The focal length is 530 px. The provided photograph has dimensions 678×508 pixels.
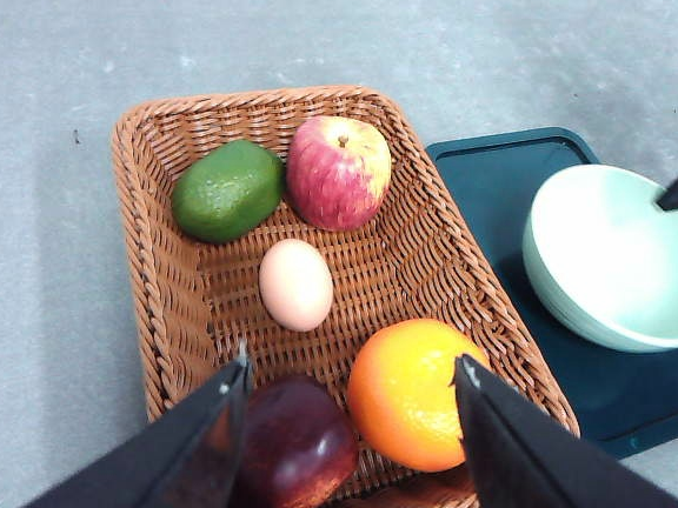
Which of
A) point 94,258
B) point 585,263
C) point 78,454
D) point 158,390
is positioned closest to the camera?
point 158,390

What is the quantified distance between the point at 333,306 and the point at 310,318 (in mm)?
43

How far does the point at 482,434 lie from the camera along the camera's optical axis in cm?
10.4

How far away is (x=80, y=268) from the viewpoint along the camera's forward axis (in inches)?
14.05

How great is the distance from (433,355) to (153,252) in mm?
160

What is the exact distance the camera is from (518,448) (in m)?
0.087

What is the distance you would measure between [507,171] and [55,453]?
1.255 feet

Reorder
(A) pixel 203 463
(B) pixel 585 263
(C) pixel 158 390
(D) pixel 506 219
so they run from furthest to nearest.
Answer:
(D) pixel 506 219 > (B) pixel 585 263 > (C) pixel 158 390 > (A) pixel 203 463

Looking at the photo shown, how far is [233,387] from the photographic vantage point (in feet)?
0.363

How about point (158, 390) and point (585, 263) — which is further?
point (585, 263)

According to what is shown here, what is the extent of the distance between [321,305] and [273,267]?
37 mm

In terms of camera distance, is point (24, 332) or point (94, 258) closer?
point (24, 332)

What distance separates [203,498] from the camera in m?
0.096

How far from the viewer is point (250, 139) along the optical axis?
39.0 centimetres

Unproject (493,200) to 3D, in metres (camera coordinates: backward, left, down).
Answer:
(-0.436, -0.128, -0.044)

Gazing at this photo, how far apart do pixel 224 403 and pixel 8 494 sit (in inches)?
9.65

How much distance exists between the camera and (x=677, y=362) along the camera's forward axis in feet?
1.219

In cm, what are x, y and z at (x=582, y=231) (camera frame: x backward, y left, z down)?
(-40.6, -18.7, -1.8)

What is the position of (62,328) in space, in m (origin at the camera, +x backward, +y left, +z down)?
(-0.332, 0.167, 0.045)

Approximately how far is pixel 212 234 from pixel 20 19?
33.0 centimetres

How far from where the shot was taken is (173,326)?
11.13 inches

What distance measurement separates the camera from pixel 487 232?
416 mm

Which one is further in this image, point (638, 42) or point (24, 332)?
point (638, 42)
